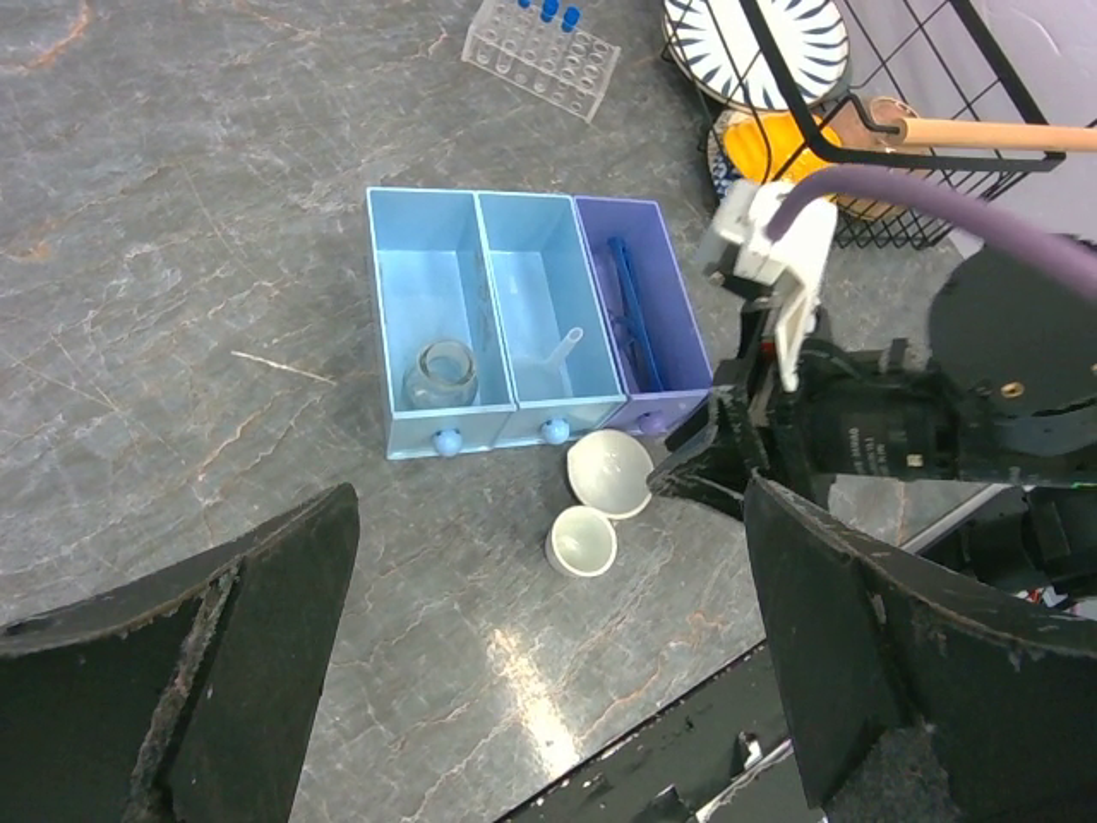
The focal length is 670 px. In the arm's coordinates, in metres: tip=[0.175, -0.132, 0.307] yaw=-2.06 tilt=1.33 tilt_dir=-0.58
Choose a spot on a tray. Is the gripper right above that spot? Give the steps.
Tray: pixel (420, 276)
Spot straight below the gripper: (395, 642)
Gap right in the picture ~ -0.007 m (measured parallel to the ground, though from here the point appears right of the landing spot)
Gap up in the picture ~ 0.262 m
Picture right, in the arm's axes = (cos(yaw), sin(yaw)) = (cos(-2.06), sin(-2.06)) = (-0.470, -0.883)
Picture up, in the arm's axes = (-sin(yaw), cos(yaw)) = (0.883, -0.470)
Move = gap right * picture right + gap up * picture up = -0.007 * (-0.470, -0.883) + 0.262 * (0.883, -0.470) = (0.235, -0.117) m
New position = tip + move = (0.175, -0.132) + (0.235, -0.117) = (0.410, -0.249) m
Length of the move = sqrt(0.235**2 + (-0.117)**2) = 0.263 m
Lined up (within 0.02 m)? 0.263 >= 0.02, so no
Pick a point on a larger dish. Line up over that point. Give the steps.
Larger dish: pixel (612, 472)
Spot straight below the gripper: (395, 642)
Gap right in the picture ~ 0.140 m
Gap up in the picture ~ 0.120 m
Picture right, in the arm's axes = (cos(yaw), sin(yaw)) = (cos(-2.06), sin(-2.06)) = (-0.470, -0.883)
Picture up, in the arm's axes = (-sin(yaw), cos(yaw)) = (0.883, -0.470)
Move = gap right * picture right + gap up * picture up = 0.140 * (-0.470, -0.883) + 0.120 * (0.883, -0.470) = (0.040, -0.180) m
New position = tip + move = (0.175, -0.132) + (0.040, -0.180) = (0.215, -0.312) m
Length of the move = sqrt(0.040**2 + (-0.180)**2) = 0.184 m
Lined up already (within 0.02 m)? 0.184 >= 0.02, so no
